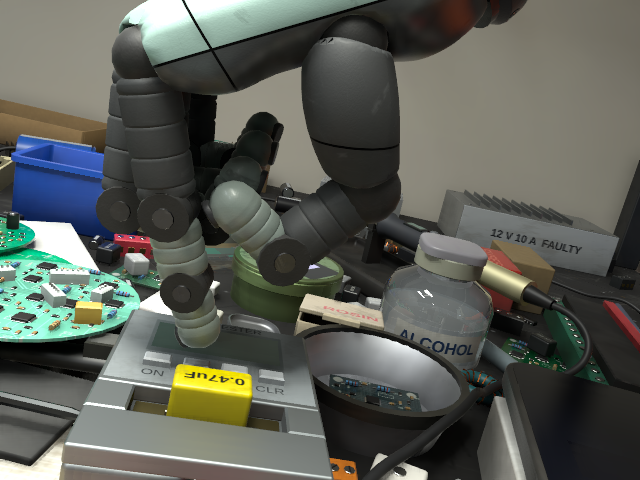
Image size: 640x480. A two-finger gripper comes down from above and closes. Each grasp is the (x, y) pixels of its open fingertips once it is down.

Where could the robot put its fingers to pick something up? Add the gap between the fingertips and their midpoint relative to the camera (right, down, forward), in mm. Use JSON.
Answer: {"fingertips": [[207, 358], [211, 458]], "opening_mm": 56, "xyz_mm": [-34, 49, 184]}

